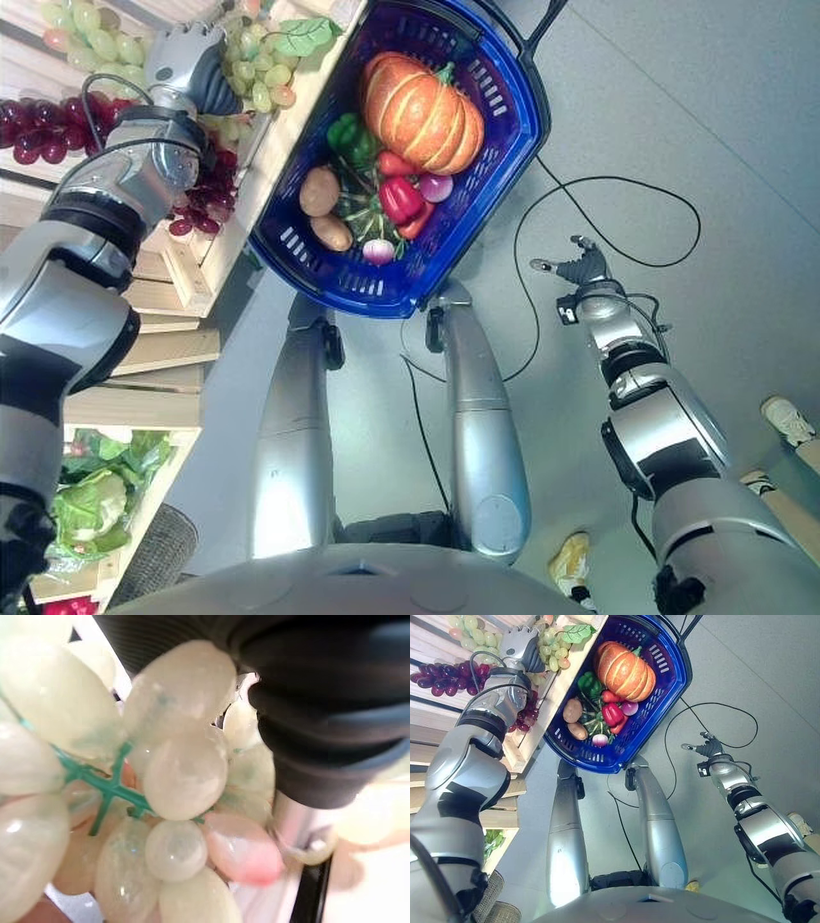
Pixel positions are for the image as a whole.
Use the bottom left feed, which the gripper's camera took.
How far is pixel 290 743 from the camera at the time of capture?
0.207ft

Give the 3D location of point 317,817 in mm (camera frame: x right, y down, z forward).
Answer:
(42, 15, 79)

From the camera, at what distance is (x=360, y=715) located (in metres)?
0.045

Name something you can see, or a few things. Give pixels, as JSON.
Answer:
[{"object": "grapes", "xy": [179, 769]}]

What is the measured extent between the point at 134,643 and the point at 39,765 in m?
0.056

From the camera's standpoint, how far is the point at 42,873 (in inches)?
2.75

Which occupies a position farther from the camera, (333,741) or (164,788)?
(164,788)

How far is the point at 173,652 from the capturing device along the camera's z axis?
6.7 cm

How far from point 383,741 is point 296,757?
0.068ft

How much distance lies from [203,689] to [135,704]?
2.5cm

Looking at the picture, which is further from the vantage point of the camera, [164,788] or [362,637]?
[164,788]

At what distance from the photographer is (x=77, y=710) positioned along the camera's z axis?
0.077 metres

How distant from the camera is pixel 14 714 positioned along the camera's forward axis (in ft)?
0.245

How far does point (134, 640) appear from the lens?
0.064 meters

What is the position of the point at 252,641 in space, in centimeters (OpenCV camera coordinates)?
(1.0, -3.1, 4.5)

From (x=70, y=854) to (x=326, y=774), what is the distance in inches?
3.93

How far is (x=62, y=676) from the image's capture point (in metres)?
0.073
